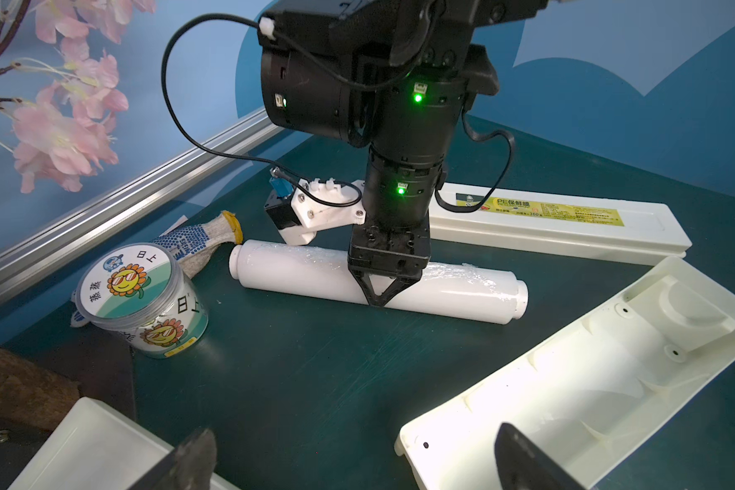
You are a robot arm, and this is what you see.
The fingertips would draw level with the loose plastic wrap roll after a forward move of 0.207 meters.
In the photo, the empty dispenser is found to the right of the gripper.
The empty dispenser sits 0.274 meters from the camera.
